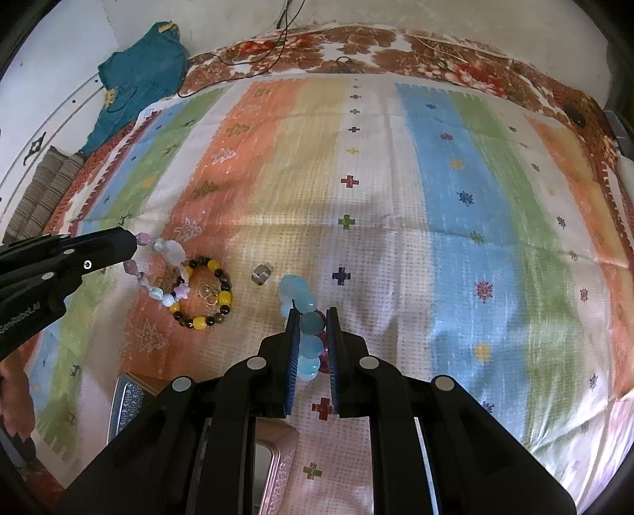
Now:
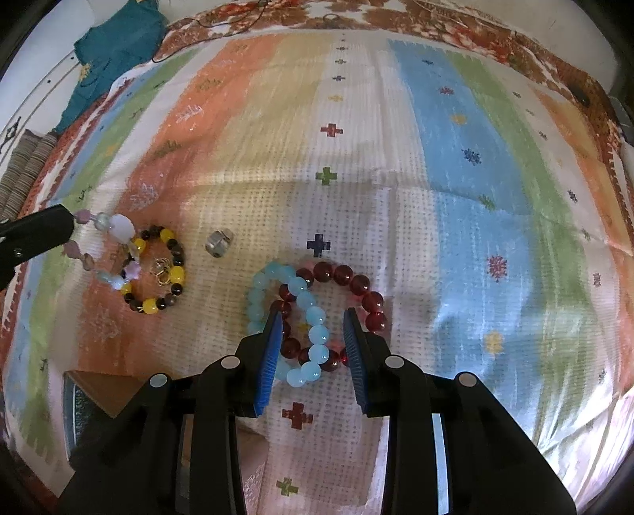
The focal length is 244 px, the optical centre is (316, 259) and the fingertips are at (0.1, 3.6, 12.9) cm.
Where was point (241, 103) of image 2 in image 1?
[271, 151]
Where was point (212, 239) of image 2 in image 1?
[257, 271]
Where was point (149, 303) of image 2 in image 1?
[199, 320]
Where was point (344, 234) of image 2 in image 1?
[361, 267]
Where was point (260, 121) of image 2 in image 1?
[289, 170]
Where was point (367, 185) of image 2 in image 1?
[379, 229]
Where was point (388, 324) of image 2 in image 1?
[394, 336]
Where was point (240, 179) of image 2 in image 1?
[276, 222]
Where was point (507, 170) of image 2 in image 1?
[498, 207]
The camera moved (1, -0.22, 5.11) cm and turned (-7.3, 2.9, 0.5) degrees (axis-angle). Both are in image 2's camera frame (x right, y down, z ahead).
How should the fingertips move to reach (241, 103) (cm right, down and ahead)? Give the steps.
In image 1: (271, 151)
Lens distortion: too large to triangulate
Depth ~ 23.8 cm
Right of the camera ~ -9.0 cm
Down from the camera ~ -18.6 cm
From the fingertips = (right, down, depth) - fingertips = (-9.0, -18.6, 23.8) - (0.1, 3.6, 12.9) = (-9.1, -22.2, 10.9) cm
If I closed now, would that point be between the fingertips? no
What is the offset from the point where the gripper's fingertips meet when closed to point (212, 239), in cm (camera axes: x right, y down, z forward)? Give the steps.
In image 1: (257, 271)
Lens distortion: too large to triangulate
Depth ~ 16.7 cm
Right of the camera ~ -7.7 cm
Down from the camera ~ -1.4 cm
From the fingertips = (right, down, depth) - fingertips = (-7.7, -1.4, 16.7) - (0.1, 3.6, 12.9) = (-7.8, -5.0, 3.8) cm
If I closed now, would that point be between the fingertips? no
